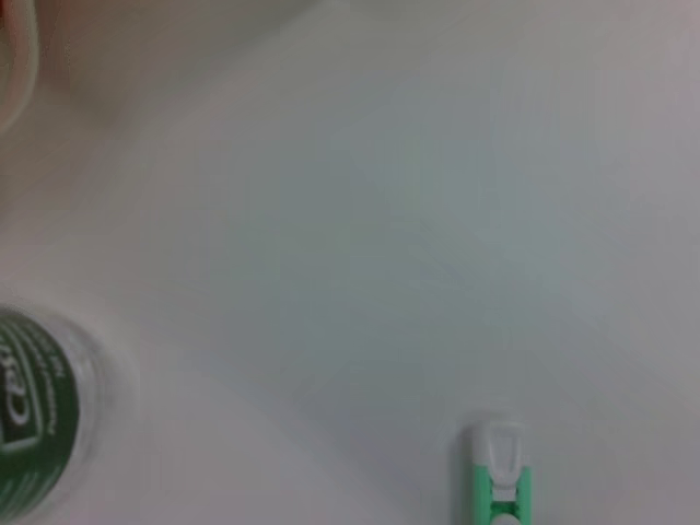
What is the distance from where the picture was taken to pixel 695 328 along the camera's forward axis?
0.20 m

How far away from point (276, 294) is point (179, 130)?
6.2 centimetres

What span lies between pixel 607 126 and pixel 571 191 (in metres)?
0.02

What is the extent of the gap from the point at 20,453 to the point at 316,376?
0.08 meters

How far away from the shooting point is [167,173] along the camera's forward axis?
21.4 centimetres

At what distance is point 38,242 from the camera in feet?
0.70

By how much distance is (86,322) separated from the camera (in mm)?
209

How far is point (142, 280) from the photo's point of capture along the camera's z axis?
0.688ft

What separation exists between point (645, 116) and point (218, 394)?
0.16 m

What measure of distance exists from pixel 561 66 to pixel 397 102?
0.05m

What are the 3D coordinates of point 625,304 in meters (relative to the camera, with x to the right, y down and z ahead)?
(0.084, 0.012, 0.201)

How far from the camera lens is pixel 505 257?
0.20 meters

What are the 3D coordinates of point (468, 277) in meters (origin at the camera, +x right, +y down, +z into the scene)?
(0.039, 0.004, 0.204)

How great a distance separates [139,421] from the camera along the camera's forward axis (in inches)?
8.02

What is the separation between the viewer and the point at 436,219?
0.21 meters

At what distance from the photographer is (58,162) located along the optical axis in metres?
0.22

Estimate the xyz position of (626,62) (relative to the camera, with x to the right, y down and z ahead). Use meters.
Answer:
(0.089, -0.064, 0.211)

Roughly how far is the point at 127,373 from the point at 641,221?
16.4 centimetres
